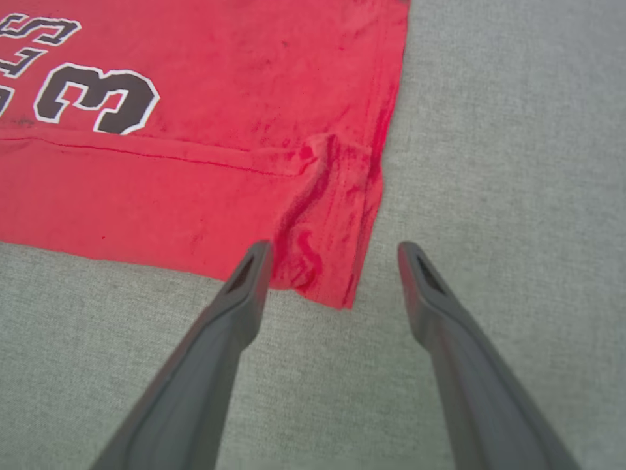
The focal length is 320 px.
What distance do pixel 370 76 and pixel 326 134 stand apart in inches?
2.22

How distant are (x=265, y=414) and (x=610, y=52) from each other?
31.0cm

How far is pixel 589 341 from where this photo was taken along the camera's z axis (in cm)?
14.9

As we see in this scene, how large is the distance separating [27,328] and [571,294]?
28.8cm

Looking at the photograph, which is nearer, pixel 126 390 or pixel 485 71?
pixel 126 390

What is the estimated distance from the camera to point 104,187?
179 mm

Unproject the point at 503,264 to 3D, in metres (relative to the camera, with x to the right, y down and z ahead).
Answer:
(0.099, 0.015, 0.159)

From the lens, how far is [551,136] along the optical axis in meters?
0.176

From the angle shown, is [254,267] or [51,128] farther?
[51,128]

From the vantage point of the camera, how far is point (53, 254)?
0.588 feet

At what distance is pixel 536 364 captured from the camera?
0.148m

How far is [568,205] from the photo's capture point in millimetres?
165

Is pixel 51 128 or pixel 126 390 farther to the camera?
pixel 51 128

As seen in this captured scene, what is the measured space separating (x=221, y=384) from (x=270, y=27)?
22.1 cm

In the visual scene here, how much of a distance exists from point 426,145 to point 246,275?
13.5 cm

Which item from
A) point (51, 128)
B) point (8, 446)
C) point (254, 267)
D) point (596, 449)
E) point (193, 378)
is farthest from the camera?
point (51, 128)

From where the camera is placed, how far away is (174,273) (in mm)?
171

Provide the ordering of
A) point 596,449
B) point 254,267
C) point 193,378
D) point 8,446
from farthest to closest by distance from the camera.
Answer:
point 8,446
point 596,449
point 254,267
point 193,378

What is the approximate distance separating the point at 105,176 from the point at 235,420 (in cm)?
14.7

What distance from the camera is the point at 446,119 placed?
0.599 feet

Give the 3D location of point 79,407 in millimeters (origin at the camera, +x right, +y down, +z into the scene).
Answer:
(-120, 89, 165)

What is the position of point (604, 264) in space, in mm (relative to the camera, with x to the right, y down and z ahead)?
(155, 16, 157)

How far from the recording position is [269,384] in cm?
15.7
